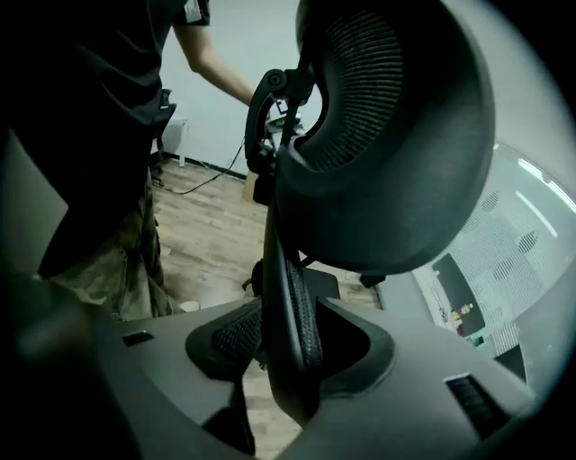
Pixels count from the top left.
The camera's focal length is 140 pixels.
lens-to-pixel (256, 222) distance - 1.6 m.
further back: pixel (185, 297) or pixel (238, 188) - Pixel (238, 188).
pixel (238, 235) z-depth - 1.3 m.
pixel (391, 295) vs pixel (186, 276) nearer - Pixel (186, 276).
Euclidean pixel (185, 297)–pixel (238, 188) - 1.5 m.
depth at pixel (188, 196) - 1.4 m.
